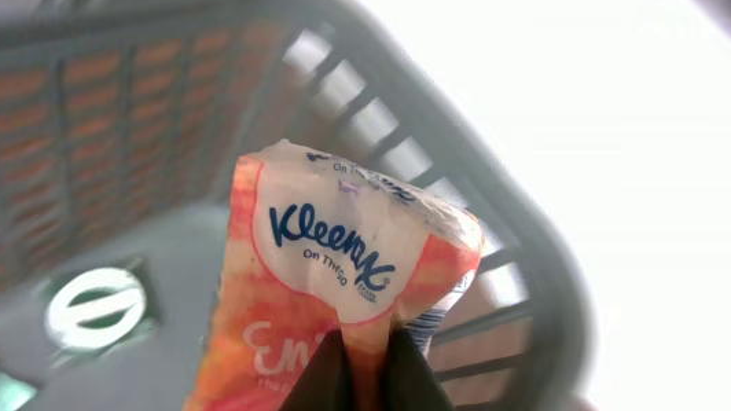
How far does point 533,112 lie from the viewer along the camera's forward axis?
0.484 m

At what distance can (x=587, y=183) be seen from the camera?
1.592 ft

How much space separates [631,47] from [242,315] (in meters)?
0.449

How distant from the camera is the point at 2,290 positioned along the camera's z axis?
1.034 ft

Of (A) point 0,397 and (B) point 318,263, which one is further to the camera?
(A) point 0,397

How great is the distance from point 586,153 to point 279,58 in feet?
1.109

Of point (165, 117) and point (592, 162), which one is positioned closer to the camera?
point (165, 117)

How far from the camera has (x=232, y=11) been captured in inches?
10.70

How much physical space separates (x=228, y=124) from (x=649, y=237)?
0.437m

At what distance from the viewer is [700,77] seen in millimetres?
393

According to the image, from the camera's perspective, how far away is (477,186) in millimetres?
283

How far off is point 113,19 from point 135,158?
0.389 feet

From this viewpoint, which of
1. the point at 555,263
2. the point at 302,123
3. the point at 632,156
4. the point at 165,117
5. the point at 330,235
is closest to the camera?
the point at 330,235

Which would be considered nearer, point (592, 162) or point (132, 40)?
point (132, 40)

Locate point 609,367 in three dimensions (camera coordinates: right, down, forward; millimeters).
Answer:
(311, 206, 570)

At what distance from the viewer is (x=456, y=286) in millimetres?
90

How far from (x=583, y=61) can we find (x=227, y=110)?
0.342 m

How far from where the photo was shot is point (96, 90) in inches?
9.35

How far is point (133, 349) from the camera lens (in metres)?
0.354

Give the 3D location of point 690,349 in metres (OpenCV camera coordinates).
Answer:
(0.362, 0.161, 0.498)

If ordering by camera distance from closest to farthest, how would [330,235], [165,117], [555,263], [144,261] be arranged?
[330,235], [555,263], [165,117], [144,261]

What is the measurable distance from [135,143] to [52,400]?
0.193 metres

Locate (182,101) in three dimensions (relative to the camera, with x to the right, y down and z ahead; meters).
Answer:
(-0.124, -0.071, 0.298)
